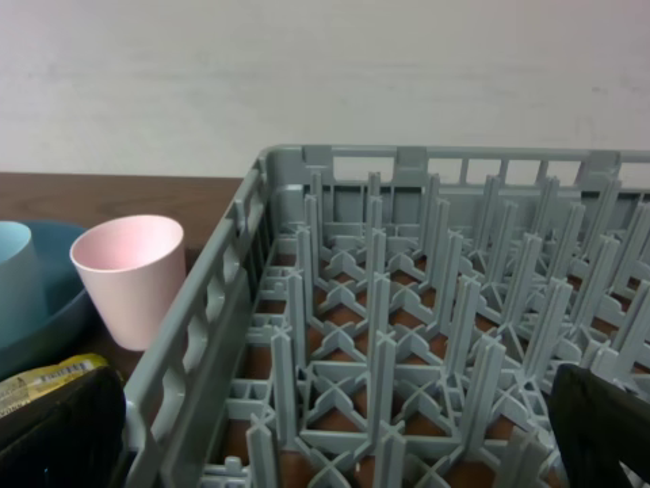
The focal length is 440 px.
**Find which of the spot at pixel (295,298) and the spot at pixel (358,99) lies farther from the camera. Return JSON.**
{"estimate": "spot at pixel (358,99)"}

**Does the spot at pixel (150,328) appear closer to the camera than the spot at pixel (190,404) in this picture? Return JSON.**
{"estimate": false}

**Is the spot at pixel (80,52) at a shallower depth than the spot at pixel (257,302)? Return JSON.**
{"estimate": false}

**I'd like the distance from the camera to the spot at pixel (478,75). In inches, please. Return JSON.**
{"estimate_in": 20.7}

